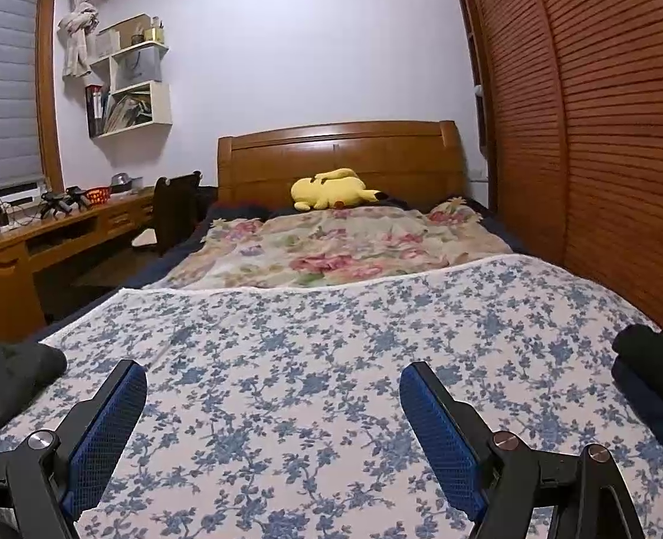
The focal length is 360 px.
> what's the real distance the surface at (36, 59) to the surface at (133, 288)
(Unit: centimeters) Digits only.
160.3
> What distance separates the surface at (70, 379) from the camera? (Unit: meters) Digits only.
0.533
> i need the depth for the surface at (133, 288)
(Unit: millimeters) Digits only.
1020
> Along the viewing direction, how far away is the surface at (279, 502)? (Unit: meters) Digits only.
0.326
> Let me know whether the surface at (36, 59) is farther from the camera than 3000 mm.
No
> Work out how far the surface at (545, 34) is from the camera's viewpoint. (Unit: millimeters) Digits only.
849
